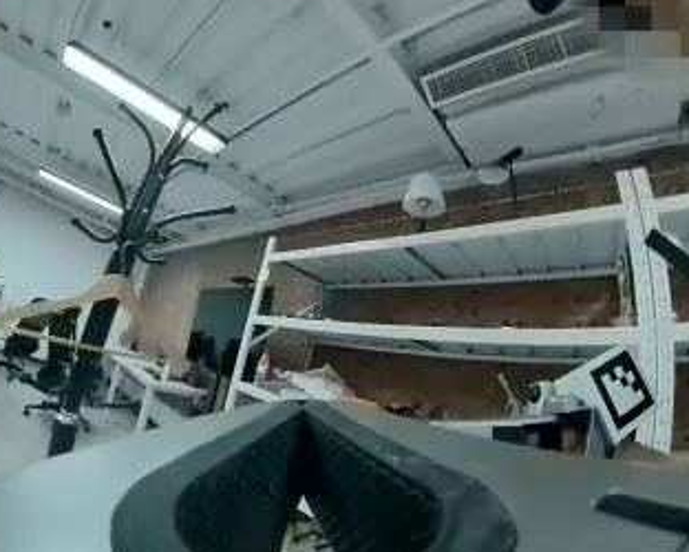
Q1. camera distance: the spot at pixel (118, 43) less than the coat rack at (138, 199)?
A1. no

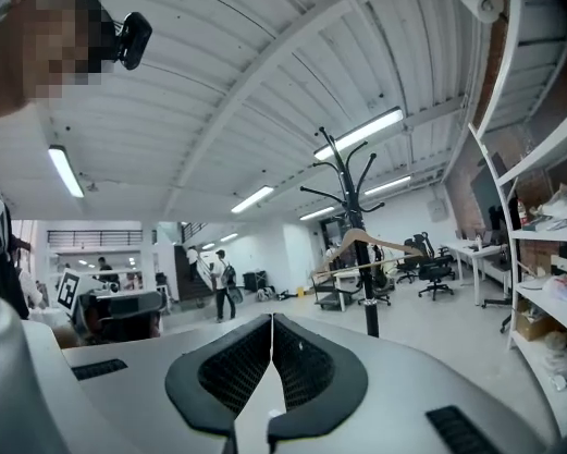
Q2. camera distance: the spot at pixel (329, 185) less than the coat rack at (353, 199)?
A2. no

